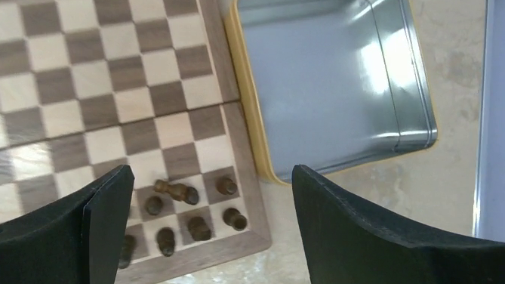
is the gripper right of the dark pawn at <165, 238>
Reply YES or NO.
YES
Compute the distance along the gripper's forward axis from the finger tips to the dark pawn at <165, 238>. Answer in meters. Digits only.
0.027
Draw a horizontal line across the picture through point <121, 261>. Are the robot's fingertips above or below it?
above
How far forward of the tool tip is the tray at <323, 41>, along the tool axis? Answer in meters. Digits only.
0.225
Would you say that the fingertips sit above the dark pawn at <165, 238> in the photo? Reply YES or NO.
YES
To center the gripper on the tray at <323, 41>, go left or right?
right
